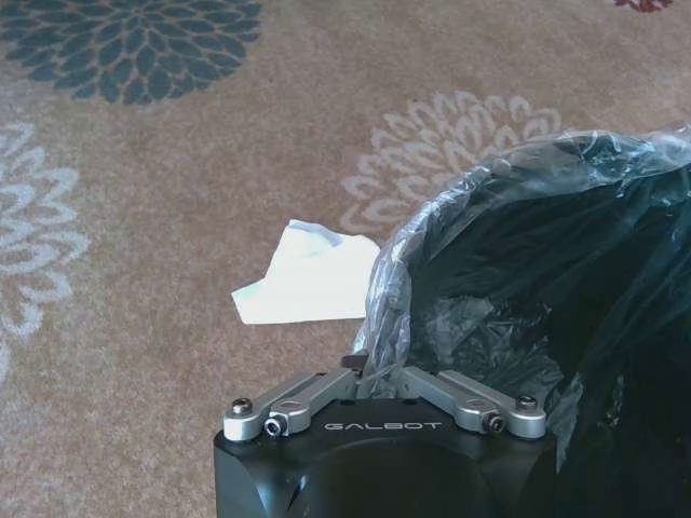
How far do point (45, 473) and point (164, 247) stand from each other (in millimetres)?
247

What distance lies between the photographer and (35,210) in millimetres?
495

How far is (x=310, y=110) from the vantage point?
2.005 ft

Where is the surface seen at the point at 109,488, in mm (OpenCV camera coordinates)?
(-222, 208, 393)

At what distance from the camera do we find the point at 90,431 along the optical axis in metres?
0.410

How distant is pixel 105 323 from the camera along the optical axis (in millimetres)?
454

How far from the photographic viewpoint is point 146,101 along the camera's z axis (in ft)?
1.904

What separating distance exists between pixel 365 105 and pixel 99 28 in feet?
1.345

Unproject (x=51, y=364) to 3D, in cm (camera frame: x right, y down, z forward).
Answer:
(-30.2, 10.1, 43.0)

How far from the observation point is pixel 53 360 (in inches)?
17.00

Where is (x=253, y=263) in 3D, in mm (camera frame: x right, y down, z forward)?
(-111, -2, 503)

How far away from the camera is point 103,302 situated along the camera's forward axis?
0.462 metres

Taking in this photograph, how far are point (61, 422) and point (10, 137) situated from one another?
0.367 meters

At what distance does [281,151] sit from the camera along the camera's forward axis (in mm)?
574

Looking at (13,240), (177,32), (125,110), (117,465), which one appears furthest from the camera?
(177,32)

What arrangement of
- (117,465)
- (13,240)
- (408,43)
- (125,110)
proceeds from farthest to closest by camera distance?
(408,43) → (125,110) → (13,240) → (117,465)

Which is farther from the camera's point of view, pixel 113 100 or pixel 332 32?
pixel 332 32

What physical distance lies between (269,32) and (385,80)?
20.0 cm

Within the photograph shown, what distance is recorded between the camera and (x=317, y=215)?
541 mm

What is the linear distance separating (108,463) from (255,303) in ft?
0.677

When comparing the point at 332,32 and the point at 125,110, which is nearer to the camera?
the point at 125,110

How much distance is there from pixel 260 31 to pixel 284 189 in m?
0.297

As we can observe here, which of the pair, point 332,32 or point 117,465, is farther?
point 332,32
